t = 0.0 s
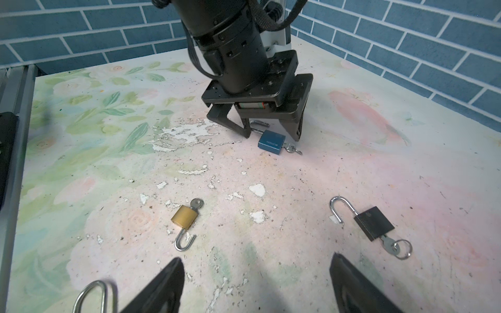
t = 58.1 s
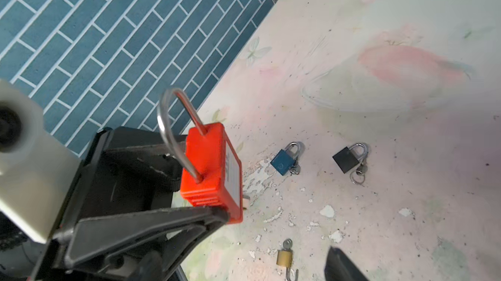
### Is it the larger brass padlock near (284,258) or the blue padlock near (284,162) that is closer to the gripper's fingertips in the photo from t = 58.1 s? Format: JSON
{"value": "larger brass padlock"}

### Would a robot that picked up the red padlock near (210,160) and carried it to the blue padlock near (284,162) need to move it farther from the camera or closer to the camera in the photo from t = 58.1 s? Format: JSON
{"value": "farther"}

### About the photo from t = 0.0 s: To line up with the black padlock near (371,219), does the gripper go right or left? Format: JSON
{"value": "right"}

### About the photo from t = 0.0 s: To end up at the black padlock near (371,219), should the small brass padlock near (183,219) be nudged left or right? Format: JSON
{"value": "right"}

